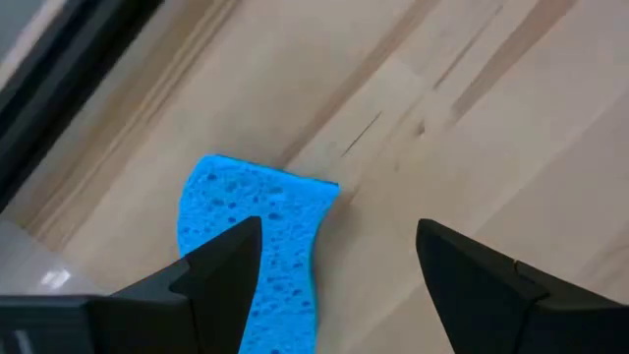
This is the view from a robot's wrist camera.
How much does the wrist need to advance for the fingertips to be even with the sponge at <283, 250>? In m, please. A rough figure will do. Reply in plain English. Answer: The approach-axis offset between the TCP and the sponge at <283, 250> is 0.02 meters.
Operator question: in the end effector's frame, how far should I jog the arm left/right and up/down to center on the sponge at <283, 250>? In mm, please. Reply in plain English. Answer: Aligning the claw with the sponge at <283, 250> in gripper coordinates takes 25 millimeters left and 21 millimeters down.
